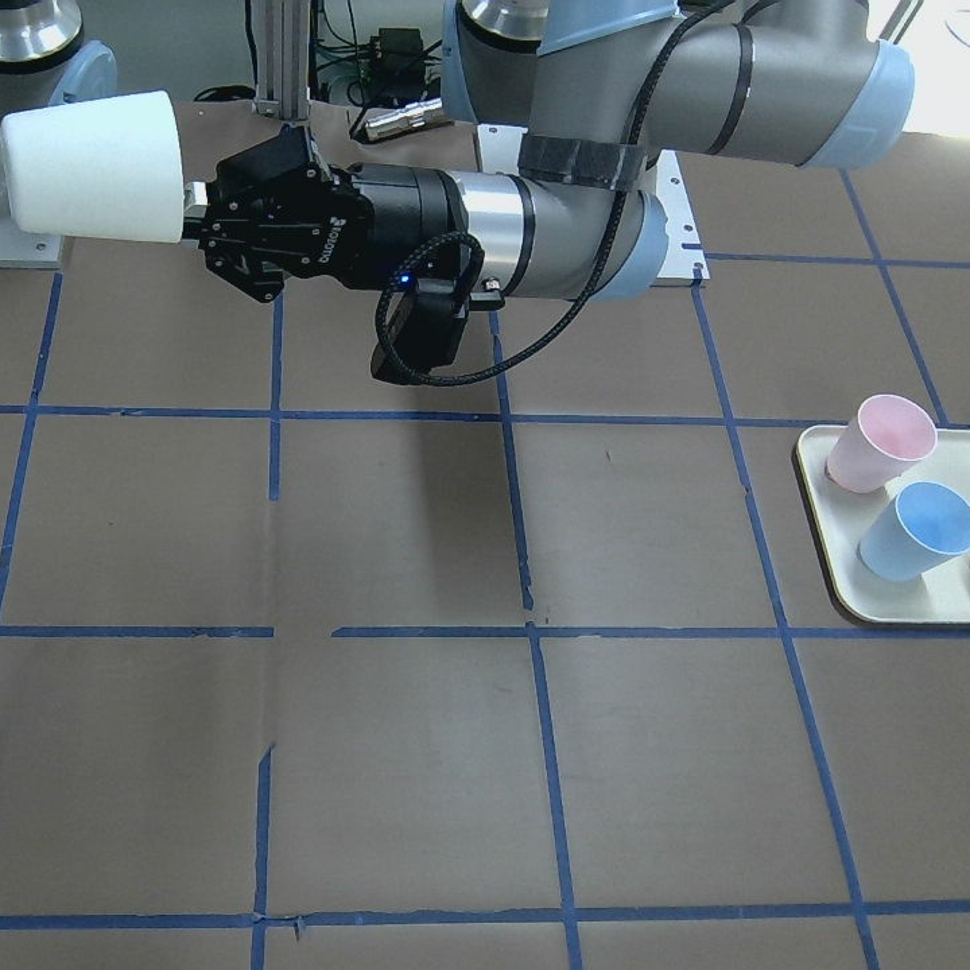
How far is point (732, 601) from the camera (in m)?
0.889
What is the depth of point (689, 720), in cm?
82.9
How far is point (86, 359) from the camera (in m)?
0.991
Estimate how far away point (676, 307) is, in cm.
106.6
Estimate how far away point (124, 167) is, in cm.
46.8
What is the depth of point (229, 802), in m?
0.774
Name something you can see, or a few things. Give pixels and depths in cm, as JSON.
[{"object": "pink plastic cup", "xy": [887, 434], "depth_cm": 93.8}, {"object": "aluminium frame post", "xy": [283, 27], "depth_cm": 109.2}, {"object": "cream plastic tray", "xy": [951, 542], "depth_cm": 87.3}, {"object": "silver cylinder connector", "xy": [419, 115], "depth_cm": 117.7}]
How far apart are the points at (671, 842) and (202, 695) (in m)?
0.412
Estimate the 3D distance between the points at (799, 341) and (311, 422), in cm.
55.6
